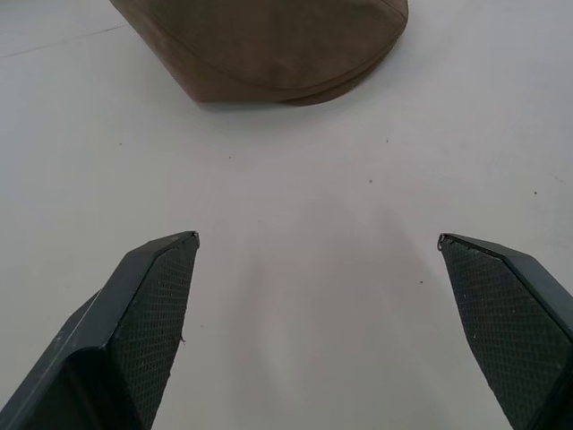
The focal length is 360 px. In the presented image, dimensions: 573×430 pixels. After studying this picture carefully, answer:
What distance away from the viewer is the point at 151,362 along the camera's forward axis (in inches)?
2.73

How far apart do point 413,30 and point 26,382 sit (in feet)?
0.957

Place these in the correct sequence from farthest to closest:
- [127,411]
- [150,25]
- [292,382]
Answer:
[150,25], [292,382], [127,411]

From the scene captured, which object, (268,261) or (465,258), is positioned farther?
(268,261)

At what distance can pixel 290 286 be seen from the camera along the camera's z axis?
0.164 meters

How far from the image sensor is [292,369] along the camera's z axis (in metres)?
0.144

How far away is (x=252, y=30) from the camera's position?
217 millimetres

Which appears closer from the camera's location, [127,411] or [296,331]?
[127,411]

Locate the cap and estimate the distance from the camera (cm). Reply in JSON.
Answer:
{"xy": [268, 46], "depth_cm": 22.1}

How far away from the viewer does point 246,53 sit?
0.221 metres

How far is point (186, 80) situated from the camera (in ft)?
0.778

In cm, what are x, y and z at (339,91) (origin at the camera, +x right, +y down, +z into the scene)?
(3.6, -8.4, 23.7)

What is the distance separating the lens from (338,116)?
8.91 inches

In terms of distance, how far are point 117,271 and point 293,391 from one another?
9.6cm

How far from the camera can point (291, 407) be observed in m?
0.135

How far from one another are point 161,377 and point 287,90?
0.199m

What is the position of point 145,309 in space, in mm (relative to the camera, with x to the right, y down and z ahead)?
(-27, 18, 67)

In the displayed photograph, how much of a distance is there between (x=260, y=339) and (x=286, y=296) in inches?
0.88
